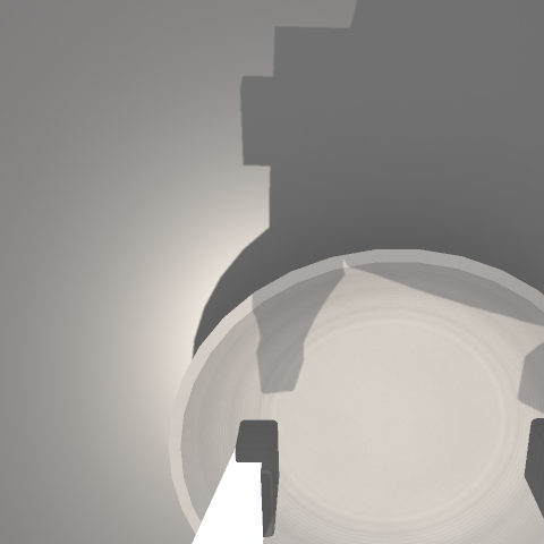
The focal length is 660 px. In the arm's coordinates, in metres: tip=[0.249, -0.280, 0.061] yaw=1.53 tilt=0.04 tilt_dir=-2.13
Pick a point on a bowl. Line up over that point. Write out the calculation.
Bowl: at (392, 400)
Spot straight below the gripper: (395, 400)
Offset right in the picture ≈ -0.001 m
Offset up in the picture ≈ 0.000 m
Picture right, in the arm's axes = (cos(yaw), sin(yaw)) = (cos(1.53), sin(1.53)) = (0.041, 0.999)
Picture up, in the arm's axes = (-sin(yaw), cos(yaw)) = (-0.999, 0.041)
Move = offset right × picture right + offset up × picture up = -0.001 × (0.041, 0.999) + 0.000 × (-0.999, 0.041) = (0.000, -0.001) m
Target = tip + move = (0.249, -0.280) + (0.000, -0.001) = (0.249, -0.281) m
Distance to move = √(0.000² + (-0.001)²) = 0.001 m
Lined up before moving (within 0.02 m)? 0.001 < 0.02, so yes
